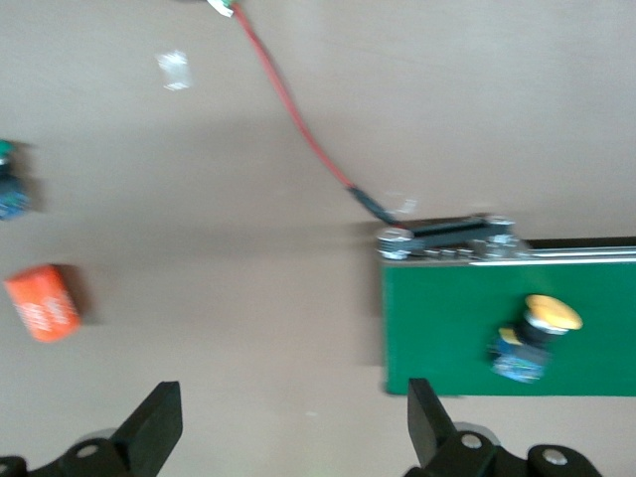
Along the gripper's pointing direction, the orange cylinder lies ahead of the fingertips by 267 mm.
The orange cylinder lies to the gripper's left.
